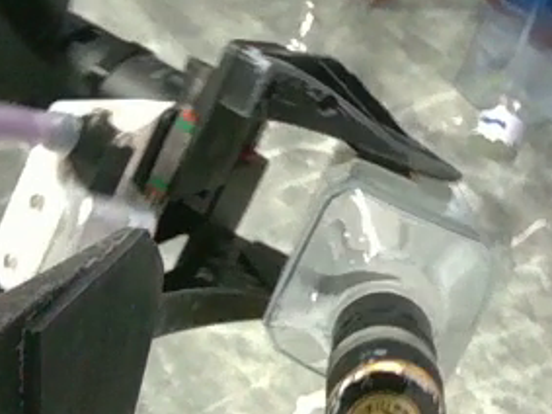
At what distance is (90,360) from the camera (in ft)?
0.405

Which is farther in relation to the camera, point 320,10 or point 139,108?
point 320,10

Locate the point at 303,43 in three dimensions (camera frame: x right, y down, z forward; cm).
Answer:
(2.3, -13.1, 67.8)

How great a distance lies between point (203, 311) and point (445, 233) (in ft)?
0.349

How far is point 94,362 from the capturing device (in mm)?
125

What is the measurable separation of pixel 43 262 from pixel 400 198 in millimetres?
115

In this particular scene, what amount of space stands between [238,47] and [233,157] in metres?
0.039

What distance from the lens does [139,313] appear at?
14.5 cm

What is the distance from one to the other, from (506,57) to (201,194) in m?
0.281

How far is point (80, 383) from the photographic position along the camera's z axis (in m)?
0.120

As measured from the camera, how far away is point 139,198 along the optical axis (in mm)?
264

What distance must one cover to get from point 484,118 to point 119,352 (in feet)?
1.387

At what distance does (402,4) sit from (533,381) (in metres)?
0.316

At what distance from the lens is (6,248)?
0.268m

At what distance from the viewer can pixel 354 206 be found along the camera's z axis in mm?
286

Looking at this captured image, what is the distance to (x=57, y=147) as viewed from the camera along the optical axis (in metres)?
0.253

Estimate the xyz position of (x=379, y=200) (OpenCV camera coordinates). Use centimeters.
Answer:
(3.5, -0.2, 28.3)

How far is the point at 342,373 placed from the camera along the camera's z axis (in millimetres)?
205

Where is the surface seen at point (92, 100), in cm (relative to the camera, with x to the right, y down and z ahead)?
(-6.8, -4.1, 33.0)
